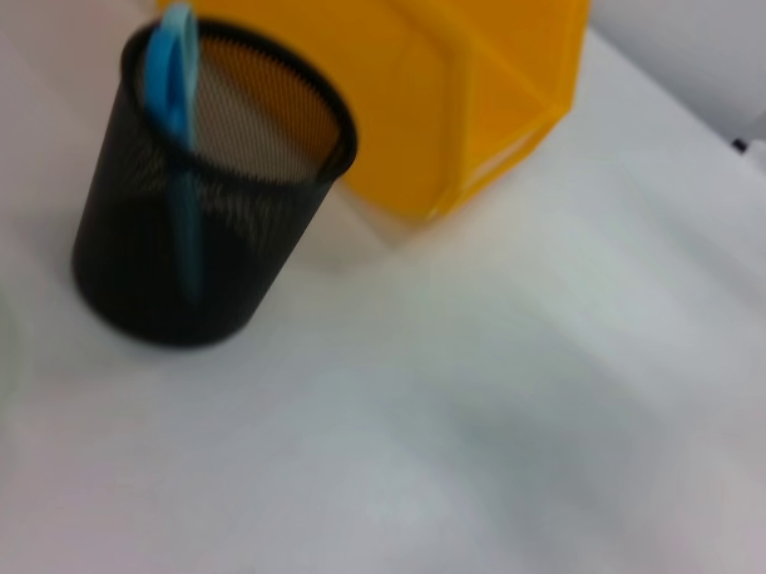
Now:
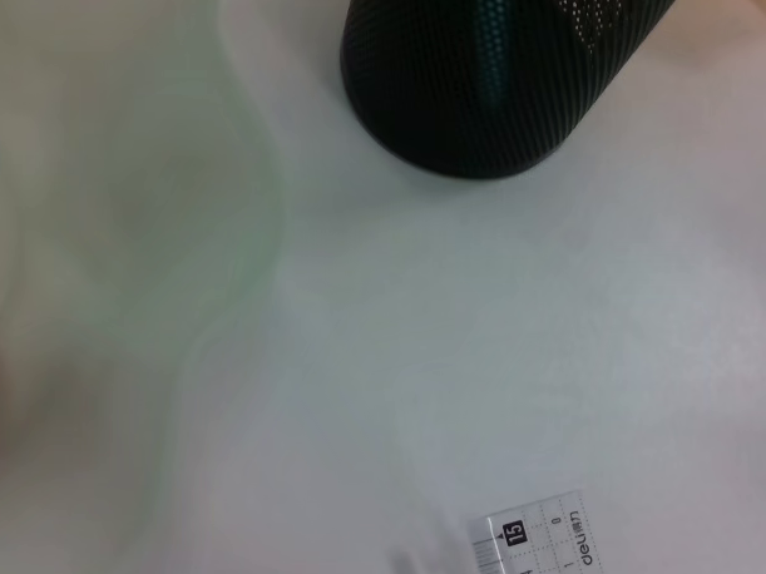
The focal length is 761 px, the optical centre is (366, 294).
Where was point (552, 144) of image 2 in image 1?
[240, 324]
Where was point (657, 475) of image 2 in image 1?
[323, 567]
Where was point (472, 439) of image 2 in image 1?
[179, 550]
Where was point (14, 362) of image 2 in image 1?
out of view
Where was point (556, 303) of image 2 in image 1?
[246, 441]
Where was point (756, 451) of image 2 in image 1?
[392, 543]
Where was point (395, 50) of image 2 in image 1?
[118, 253]
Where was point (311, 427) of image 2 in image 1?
[40, 551]
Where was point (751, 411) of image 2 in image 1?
[388, 514]
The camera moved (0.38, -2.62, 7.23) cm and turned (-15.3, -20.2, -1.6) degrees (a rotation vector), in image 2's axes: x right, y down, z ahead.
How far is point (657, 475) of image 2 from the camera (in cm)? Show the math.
Match in image 1: (323, 567)
Lens distortion: small
Without the rotation = (323, 567) rotated by (15.3, 20.2, 1.6) degrees = (589, 360)
Disparity in y = 360 - 475 = -115 px
Pixels from centre = 360 - 294 = 66 px
Depth = (focal length * move down - pixels from centre * move ahead) / disparity = (761 * (-2.62) - 66 * 7.23) / (-115) = (-1993.82 - 477.18) / (-115) = -2471 / (-115) = 21.5 cm
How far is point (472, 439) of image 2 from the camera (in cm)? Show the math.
Match in image 1: (179, 550)
Lens distortion: small
Without the rotation = (179, 550) rotated by (15.3, 20.2, 1.6) degrees = (451, 331)
Disparity in y = 331 - 439 = -108 px
Pixels from centre = 331 - 294 = 37 px
Depth = (focal length * move down - pixels from centre * move ahead) / disparity = (761 * (-2.62) - 37 * 7.23) / (-108) = (-1993.82 - 267.51) / (-108) = -2261.33 / (-108) = 20.9 cm
